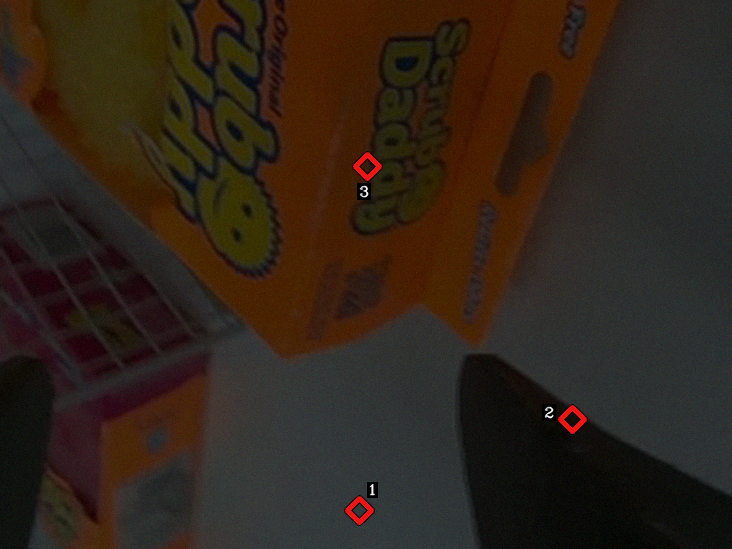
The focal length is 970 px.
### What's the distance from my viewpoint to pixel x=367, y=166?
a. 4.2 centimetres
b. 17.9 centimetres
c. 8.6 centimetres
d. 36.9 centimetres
b.

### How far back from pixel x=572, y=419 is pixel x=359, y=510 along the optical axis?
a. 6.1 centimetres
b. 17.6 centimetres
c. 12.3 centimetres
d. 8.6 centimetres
b.

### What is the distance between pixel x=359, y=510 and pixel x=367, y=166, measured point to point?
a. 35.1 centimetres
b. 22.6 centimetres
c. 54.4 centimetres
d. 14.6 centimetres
d.

